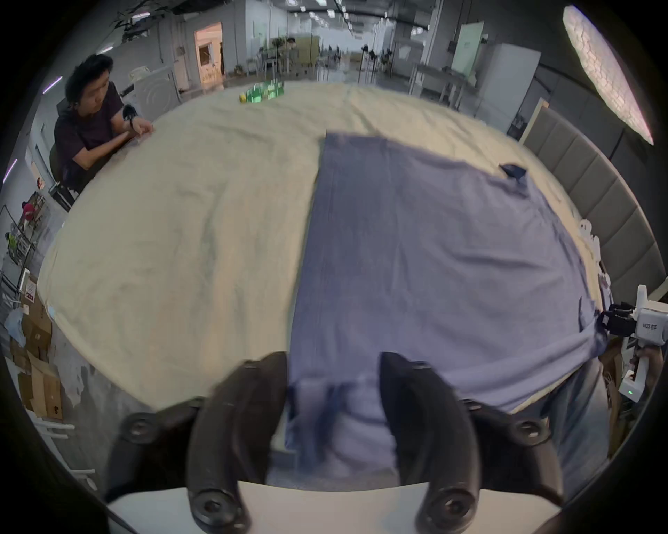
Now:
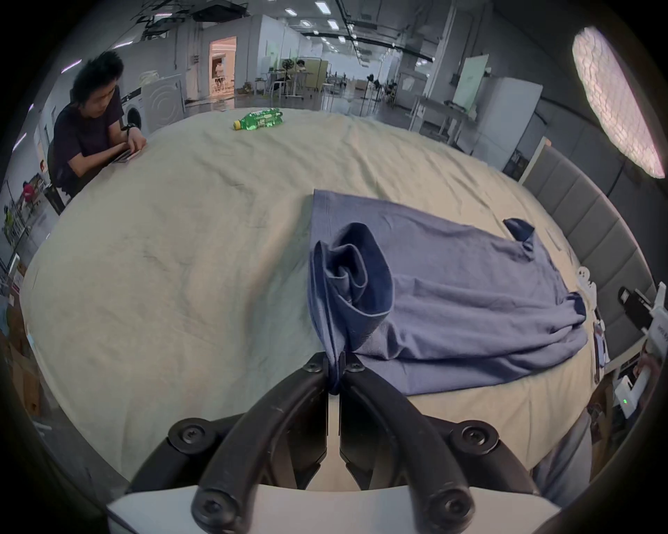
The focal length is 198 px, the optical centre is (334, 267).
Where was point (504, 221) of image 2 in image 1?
[500, 166]
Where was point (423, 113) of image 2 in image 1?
[422, 81]
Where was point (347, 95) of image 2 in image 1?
[342, 68]
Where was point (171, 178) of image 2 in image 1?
[191, 142]
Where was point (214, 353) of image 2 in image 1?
[249, 242]
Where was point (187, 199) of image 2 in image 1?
[212, 152]
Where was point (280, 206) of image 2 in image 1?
[296, 146]
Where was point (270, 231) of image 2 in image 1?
[290, 162]
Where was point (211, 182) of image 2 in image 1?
[231, 138]
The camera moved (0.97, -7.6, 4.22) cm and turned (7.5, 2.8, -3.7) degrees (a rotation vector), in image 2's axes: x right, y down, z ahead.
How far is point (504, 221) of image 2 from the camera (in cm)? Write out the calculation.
In image 1: (500, 166)
Lens distortion: too large to triangulate
Depth ≈ 36.6 cm
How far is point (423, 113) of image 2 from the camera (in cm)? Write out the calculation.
In image 1: (422, 81)
Lens distortion: too large to triangulate
Depth ≈ 396.8 cm
